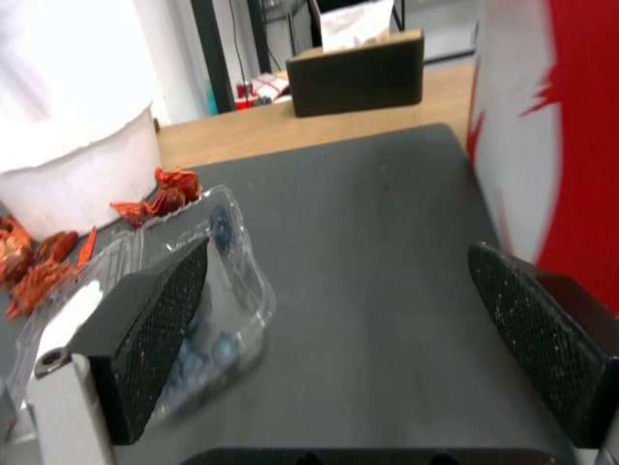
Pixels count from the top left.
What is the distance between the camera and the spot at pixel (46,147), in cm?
Approximately 36.2 cm.
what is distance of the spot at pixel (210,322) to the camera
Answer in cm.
Approximately 26.0 cm.
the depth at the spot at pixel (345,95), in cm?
Approximately 53.4 cm.
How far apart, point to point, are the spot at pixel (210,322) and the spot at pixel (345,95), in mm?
Approximately 389 mm.
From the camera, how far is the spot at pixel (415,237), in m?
Approximately 0.284 m.
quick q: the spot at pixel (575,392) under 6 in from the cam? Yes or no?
Yes.
